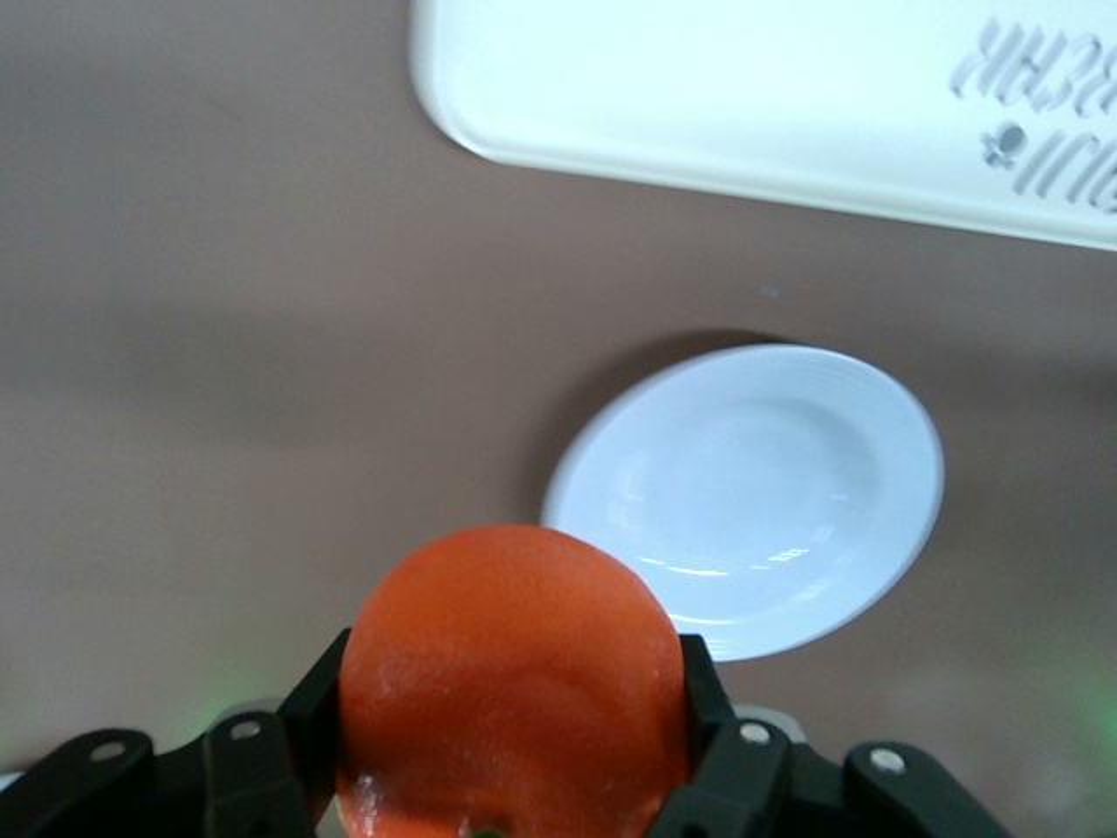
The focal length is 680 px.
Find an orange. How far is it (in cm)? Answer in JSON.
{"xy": [513, 697], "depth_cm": 11.3}
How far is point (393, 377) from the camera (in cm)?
35.6
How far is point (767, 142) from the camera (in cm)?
30.5
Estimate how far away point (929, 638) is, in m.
0.49
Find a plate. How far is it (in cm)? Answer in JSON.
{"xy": [761, 479], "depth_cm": 39.7}
